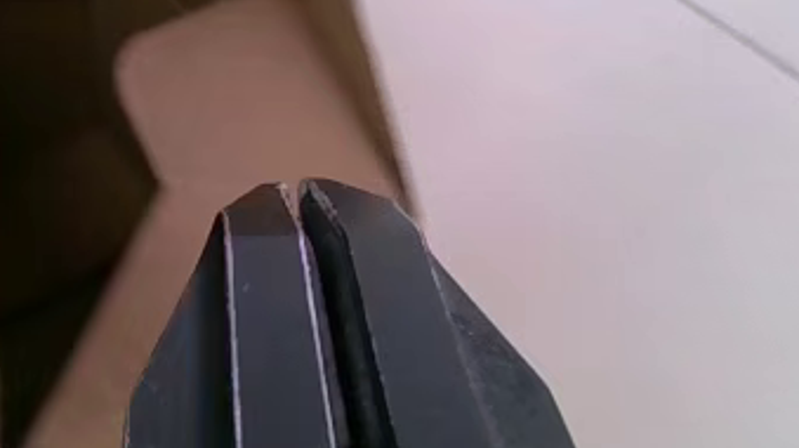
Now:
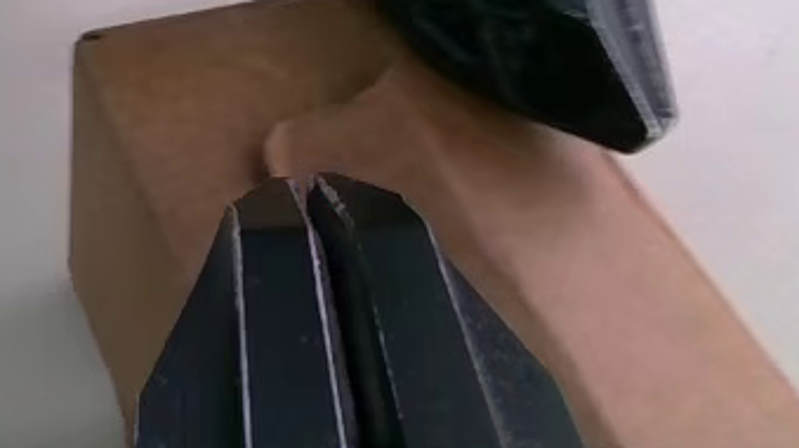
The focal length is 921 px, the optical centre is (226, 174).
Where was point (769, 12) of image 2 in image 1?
out of view
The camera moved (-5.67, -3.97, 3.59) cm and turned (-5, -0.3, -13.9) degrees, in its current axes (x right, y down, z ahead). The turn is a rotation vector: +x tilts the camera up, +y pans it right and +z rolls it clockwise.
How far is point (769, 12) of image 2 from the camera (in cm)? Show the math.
In image 1: out of view, so can't triangulate
Estimated depth ~ 25.3 cm
